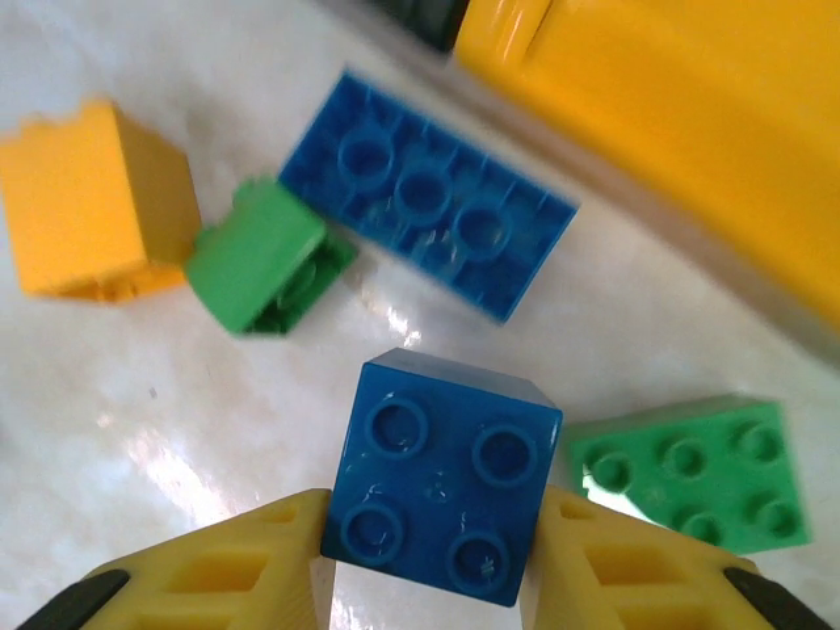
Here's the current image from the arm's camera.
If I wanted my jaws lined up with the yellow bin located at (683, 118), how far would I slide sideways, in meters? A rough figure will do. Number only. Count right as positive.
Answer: +0.05
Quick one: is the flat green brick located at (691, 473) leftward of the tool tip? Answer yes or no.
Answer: no
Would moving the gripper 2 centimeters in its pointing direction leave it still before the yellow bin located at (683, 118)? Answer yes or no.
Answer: yes
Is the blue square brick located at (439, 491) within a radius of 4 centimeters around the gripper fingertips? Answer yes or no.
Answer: yes
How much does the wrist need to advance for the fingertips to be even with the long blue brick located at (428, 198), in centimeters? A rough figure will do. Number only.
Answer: 5
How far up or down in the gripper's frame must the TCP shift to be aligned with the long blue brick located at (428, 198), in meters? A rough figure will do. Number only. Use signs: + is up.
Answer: +0.05
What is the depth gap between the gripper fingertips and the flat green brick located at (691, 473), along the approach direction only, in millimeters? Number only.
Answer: 19
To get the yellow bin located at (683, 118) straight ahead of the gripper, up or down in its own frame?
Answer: up
